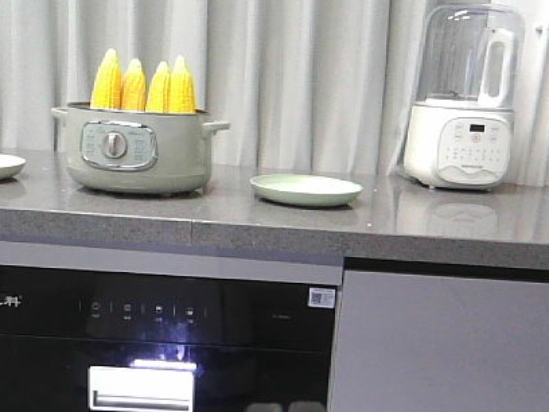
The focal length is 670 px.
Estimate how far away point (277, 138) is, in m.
1.57
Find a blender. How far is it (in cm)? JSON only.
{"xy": [459, 128], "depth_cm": 133.6}
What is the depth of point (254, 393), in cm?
106.0
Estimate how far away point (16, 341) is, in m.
1.03
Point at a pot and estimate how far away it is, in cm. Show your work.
Position in the image: (119, 151)
Edge pixels: (63, 144), (210, 156)
Apparent span = √((210 - 63)² + (156 - 144)²) = 147 px
Actual span ≈ 23.6 cm
Depth = focal length · actual span / apparent span = 670 · 23.6 / 147 = 107.6 cm
